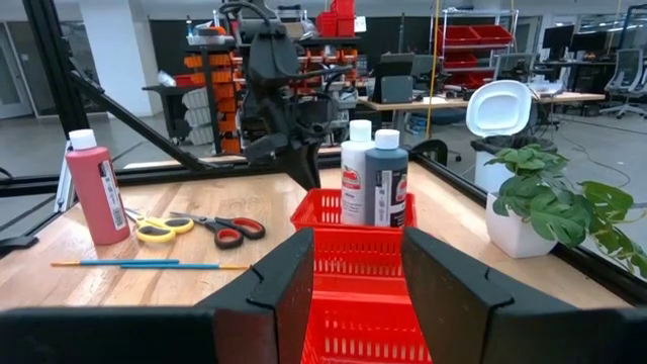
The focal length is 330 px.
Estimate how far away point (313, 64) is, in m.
2.14
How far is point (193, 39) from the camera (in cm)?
230.6
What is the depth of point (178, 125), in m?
3.35
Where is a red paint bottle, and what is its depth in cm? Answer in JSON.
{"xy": [88, 160], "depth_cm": 43.2}
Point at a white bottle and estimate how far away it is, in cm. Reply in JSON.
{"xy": [360, 143], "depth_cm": 40.2}
